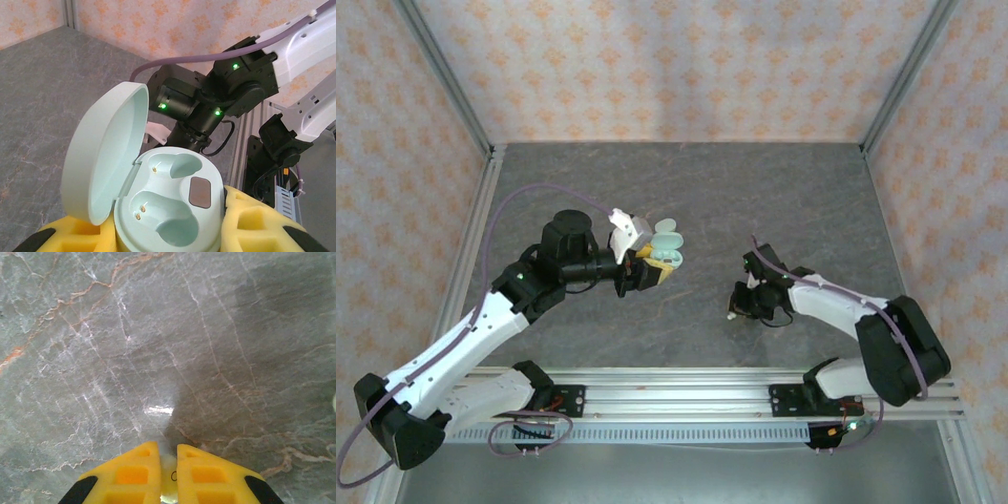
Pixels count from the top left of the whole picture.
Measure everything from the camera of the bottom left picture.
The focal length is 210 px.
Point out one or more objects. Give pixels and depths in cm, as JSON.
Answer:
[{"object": "tiny whitish earbud", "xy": [168, 476], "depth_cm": 9.0}]

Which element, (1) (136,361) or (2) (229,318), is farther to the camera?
(1) (136,361)

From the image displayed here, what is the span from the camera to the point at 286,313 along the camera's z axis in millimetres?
64

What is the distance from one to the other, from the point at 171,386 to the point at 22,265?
0.099m

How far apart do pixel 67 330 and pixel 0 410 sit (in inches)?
4.54

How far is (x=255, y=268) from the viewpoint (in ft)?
0.208

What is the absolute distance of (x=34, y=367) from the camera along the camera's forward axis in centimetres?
12.7

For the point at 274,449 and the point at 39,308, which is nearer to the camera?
the point at 274,449

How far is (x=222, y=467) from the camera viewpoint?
7.0 centimetres

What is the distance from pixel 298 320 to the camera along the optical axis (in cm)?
6.3

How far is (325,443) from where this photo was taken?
71 millimetres

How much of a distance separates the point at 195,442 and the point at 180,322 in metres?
0.053

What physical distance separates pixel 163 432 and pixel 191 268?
72 mm

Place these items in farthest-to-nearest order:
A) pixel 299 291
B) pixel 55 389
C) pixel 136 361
pixel 55 389, pixel 136 361, pixel 299 291

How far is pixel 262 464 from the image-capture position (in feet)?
0.274

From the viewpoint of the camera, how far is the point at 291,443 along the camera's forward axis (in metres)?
0.076

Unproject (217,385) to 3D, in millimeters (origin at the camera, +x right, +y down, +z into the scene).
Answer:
(19, 4, 81)

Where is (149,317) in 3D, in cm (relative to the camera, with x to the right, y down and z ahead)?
(-0.9, -2.4, 8.4)
